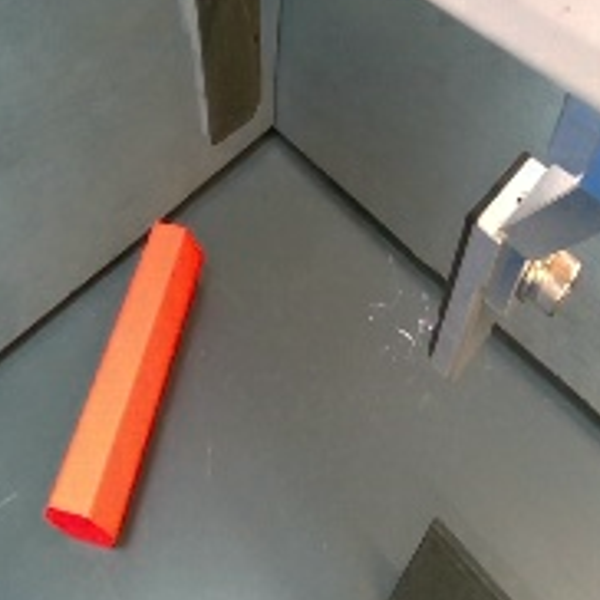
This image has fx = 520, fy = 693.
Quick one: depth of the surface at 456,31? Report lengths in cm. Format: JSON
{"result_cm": 35.3}
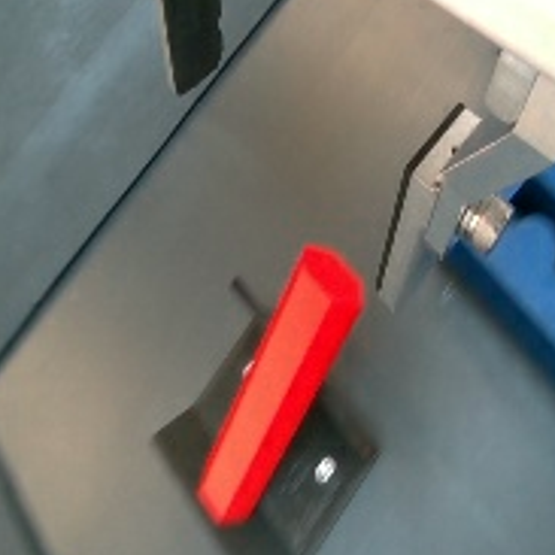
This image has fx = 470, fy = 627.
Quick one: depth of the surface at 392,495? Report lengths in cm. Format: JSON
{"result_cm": 33.3}
